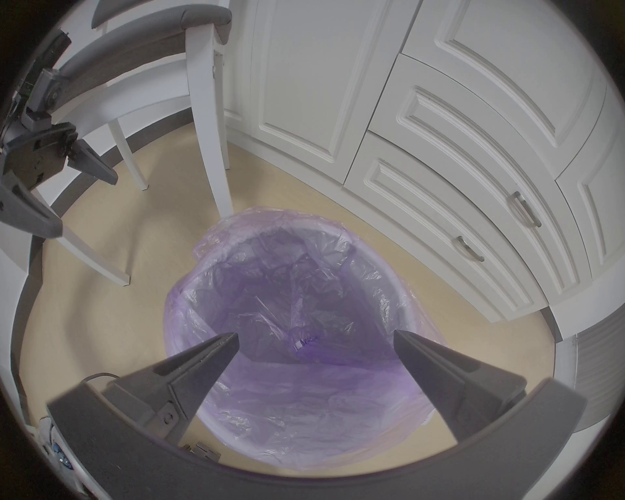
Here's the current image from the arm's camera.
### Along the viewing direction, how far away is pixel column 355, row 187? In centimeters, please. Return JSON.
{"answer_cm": 46.2}

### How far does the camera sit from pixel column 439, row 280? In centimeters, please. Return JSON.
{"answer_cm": 49.0}

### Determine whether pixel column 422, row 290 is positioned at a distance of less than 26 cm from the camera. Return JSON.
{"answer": false}

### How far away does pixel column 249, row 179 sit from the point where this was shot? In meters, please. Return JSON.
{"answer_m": 0.541}

